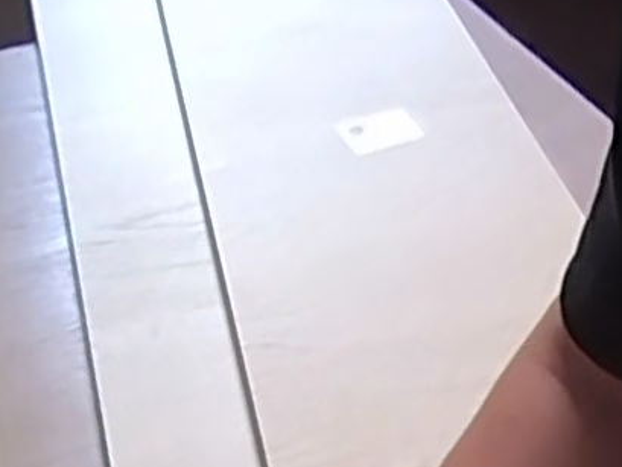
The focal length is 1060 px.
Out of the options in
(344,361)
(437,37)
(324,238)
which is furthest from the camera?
(437,37)

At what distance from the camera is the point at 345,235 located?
29.07 inches

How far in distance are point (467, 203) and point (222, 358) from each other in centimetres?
21.9

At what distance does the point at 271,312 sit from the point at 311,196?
120 mm

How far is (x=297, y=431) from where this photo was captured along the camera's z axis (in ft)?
1.987

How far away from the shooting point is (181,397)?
2.105ft

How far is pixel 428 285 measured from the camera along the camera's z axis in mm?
707

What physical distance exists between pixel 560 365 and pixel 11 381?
1.364ft

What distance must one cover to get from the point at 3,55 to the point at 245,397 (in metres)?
0.422

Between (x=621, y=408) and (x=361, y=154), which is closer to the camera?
(x=621, y=408)

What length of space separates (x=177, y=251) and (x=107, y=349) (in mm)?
104

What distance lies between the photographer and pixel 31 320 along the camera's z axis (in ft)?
2.334

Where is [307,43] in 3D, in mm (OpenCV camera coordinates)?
(-2, -167, 932)

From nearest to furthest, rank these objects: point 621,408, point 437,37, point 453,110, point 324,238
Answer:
point 621,408 → point 324,238 → point 453,110 → point 437,37

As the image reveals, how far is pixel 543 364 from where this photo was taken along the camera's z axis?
1.197 feet

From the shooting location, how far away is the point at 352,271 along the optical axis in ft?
2.351

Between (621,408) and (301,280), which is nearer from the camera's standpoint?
(621,408)

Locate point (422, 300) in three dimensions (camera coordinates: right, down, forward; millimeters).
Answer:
(74, 44, 698)

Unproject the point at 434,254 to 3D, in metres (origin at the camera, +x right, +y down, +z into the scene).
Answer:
(0.085, 0.015, 0.728)

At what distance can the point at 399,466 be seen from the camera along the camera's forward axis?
0.589 m

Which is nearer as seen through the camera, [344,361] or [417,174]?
[344,361]

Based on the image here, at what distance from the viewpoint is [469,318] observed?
68.3cm
